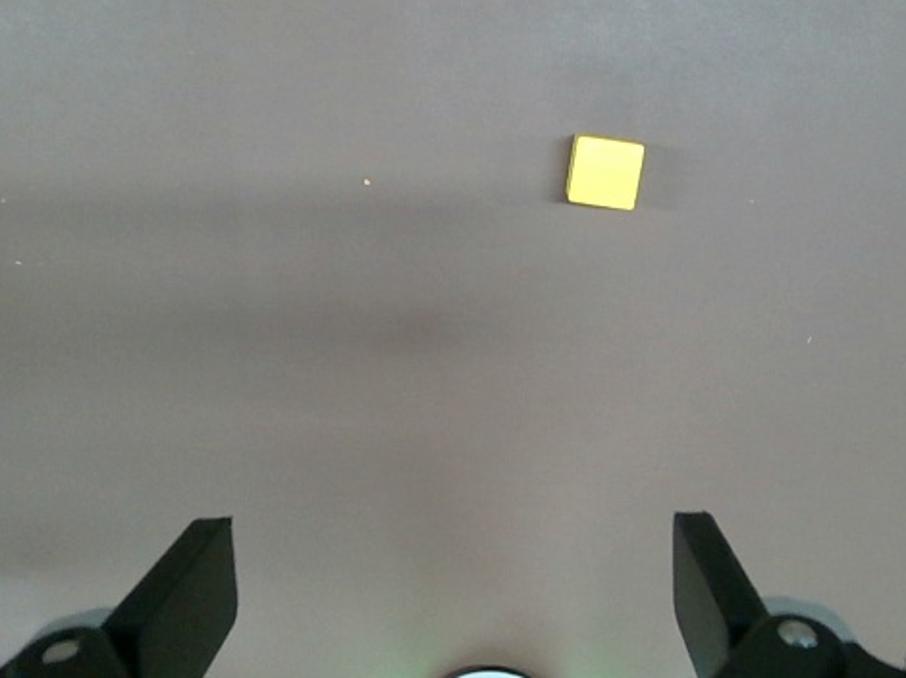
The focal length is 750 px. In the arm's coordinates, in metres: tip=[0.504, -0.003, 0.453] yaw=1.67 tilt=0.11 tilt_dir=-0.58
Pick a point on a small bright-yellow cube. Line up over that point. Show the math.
Small bright-yellow cube: at (604, 172)
Where the gripper would land: (524, 216)
Offset right in the image ~ 0.061 m
Offset up in the image ~ 0.041 m
Image right, in the arm's axes = (cos(yaw), sin(yaw)) = (cos(1.67), sin(1.67)) = (-0.099, 0.995)
Image up, in the arm's axes = (-sin(yaw), cos(yaw)) = (-0.995, -0.099)
Move = offset right * image right + offset up * image up = 0.061 * (-0.099, 0.995) + 0.041 * (-0.995, -0.099) = (-0.047, 0.057) m
New position = tip + move = (0.504, -0.003) + (-0.047, 0.057) = (0.457, 0.054) m
Distance to move = sqrt((-0.047)**2 + 0.057**2) = 0.074 m
Lined up already (within 0.02 m)? 0.074 >= 0.02, so no
